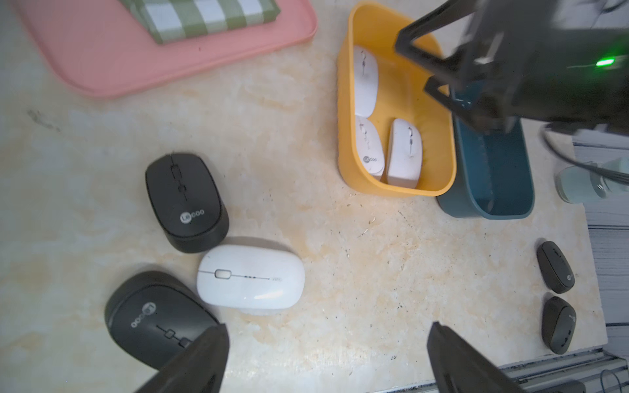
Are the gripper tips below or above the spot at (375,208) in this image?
below

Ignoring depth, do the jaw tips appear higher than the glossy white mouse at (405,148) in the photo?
no

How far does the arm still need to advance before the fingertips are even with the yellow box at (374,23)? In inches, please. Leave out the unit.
12.6

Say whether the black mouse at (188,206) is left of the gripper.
yes

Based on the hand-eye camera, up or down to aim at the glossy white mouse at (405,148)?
up

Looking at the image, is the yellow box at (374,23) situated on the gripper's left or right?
right

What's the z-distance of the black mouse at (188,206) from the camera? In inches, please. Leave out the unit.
8.1

